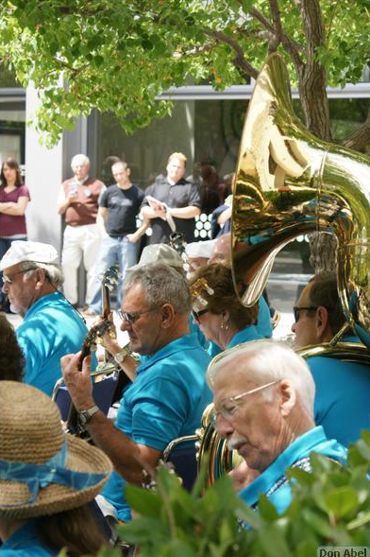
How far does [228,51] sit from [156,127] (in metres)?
8.56

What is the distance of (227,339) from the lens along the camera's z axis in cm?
591

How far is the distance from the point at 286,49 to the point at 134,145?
9553 millimetres

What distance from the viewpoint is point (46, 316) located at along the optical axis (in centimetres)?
659

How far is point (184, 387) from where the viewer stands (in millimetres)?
5008

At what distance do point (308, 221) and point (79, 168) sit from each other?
439 inches

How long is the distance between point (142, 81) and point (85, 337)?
197 cm

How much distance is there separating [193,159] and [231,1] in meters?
9.51

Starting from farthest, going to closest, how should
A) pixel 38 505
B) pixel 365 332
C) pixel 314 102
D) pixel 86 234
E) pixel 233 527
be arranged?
pixel 86 234 > pixel 314 102 > pixel 365 332 > pixel 38 505 > pixel 233 527

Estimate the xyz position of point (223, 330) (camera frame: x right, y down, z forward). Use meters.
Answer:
(0.15, 0.20, 5.92)

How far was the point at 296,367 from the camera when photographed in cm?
373

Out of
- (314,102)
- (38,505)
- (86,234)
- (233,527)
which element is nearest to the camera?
(233,527)

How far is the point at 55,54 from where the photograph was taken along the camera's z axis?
6940 millimetres

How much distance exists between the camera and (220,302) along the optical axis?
19.3ft

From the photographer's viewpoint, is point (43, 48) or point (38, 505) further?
point (43, 48)

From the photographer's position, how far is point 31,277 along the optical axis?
6.92 m

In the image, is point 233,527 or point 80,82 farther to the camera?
point 80,82

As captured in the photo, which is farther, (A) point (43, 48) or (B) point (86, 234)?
(B) point (86, 234)

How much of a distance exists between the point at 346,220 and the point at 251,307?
5.96 ft

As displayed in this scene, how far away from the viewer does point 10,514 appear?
2982 millimetres

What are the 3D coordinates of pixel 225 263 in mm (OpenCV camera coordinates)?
(163, -62, 6164)

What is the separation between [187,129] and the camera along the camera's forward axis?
16418mm

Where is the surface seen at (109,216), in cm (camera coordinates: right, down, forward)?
(-75, -62, 1500)
